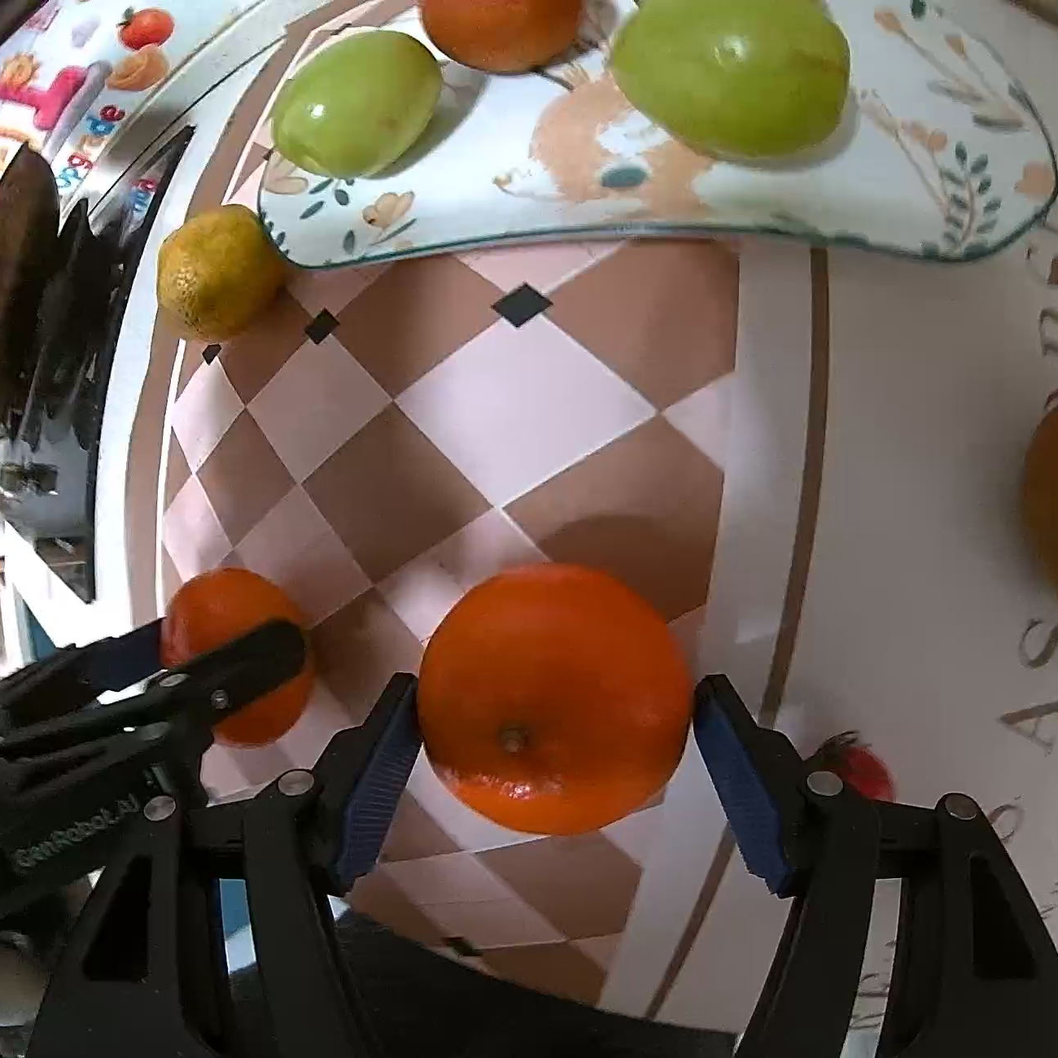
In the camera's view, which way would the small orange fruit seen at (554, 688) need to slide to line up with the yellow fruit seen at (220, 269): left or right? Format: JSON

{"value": "left"}

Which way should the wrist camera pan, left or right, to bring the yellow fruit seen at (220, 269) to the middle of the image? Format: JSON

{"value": "left"}

